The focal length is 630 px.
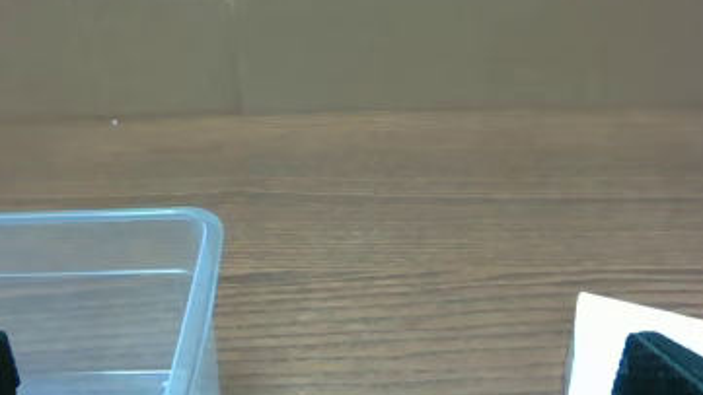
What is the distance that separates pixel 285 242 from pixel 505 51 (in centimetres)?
29.5

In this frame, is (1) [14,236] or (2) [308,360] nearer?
(1) [14,236]

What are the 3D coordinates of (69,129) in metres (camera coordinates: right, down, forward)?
(-0.282, -0.068, 0.609)

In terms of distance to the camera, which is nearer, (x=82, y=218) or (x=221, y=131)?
(x=82, y=218)

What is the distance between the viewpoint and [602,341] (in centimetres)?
30.8

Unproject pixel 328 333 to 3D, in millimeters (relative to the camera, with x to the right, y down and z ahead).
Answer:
(-14, 77, 368)

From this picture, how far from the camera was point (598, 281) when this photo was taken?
404 mm

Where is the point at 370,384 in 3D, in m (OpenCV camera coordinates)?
(0.009, 0.095, 0.336)

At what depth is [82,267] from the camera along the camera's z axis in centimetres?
31.1

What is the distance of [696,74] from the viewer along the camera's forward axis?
1.987ft

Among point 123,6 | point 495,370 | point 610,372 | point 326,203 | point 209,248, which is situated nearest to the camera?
point 209,248

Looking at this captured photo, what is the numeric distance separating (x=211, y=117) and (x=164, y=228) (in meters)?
0.345

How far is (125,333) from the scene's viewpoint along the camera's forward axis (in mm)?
340

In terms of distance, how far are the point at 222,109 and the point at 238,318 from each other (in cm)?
29.9

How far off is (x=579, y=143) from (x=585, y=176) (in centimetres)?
5.9

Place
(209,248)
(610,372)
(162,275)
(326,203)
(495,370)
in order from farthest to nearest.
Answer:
(326,203) → (495,370) → (162,275) → (610,372) → (209,248)

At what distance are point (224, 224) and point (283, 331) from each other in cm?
12.1

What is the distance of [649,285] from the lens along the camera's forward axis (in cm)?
40.0

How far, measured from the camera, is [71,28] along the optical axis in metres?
0.578

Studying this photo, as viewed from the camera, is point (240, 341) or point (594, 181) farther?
point (594, 181)

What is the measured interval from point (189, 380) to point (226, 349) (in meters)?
0.145

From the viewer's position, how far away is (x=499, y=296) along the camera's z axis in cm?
39.3

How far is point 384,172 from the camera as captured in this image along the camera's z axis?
0.523m
